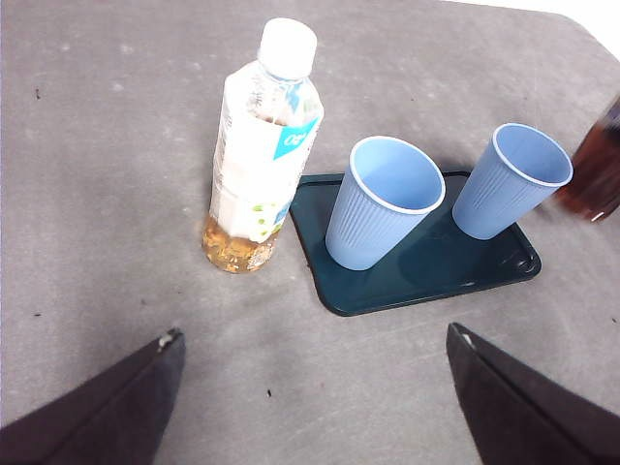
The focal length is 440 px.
How far away does the jasmine oolong bottle @ (261, 155) sit from the point where this was shot? [centimetres] 27
Work out how far pixel (160, 144) is from the camera's viewpoint. [centimetres] 44
Guess how far the dark tray @ (425, 266) is from the lens. [centimetres] 44
Are the camera and pixel (86, 200) separated by more than 20 cm? Answer yes or no. yes
Of pixel (86, 344) and pixel (86, 84), which has the smaller depth? pixel (86, 344)
Could you estimate how far pixel (114, 368) is from the camera? [centimetres] 10
